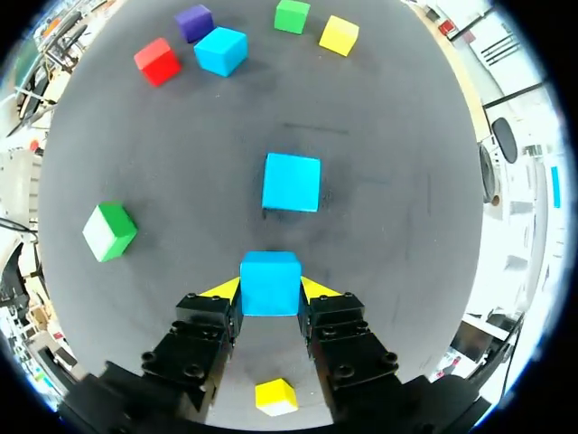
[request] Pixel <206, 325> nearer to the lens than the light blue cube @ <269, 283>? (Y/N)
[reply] Y.
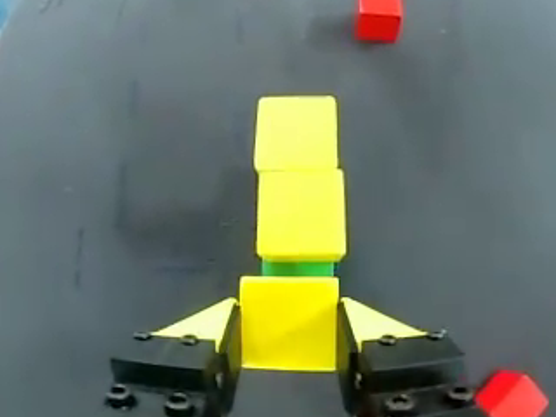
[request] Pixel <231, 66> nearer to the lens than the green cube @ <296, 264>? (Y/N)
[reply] N.
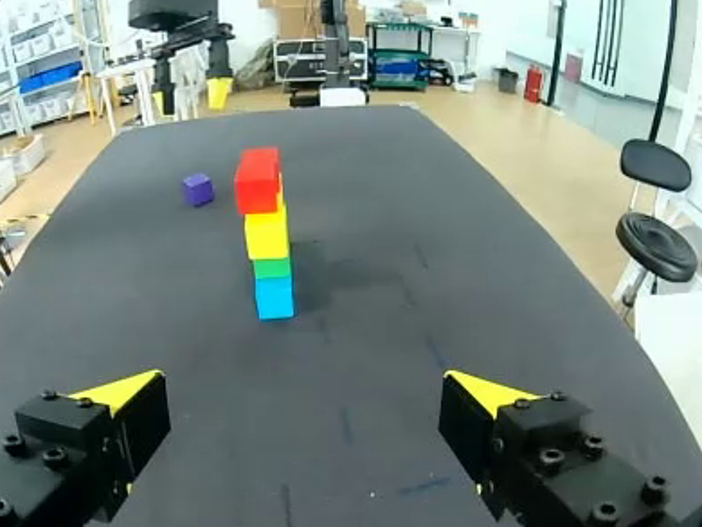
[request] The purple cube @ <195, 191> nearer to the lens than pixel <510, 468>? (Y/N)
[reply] N.
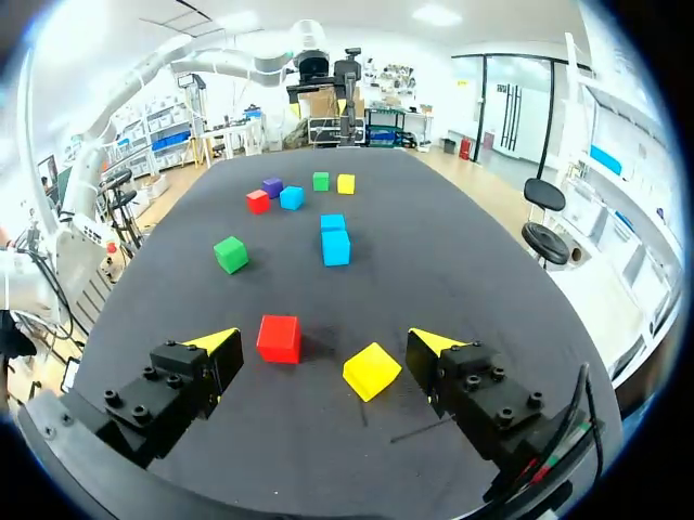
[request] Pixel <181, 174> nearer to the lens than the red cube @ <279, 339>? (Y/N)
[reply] N.
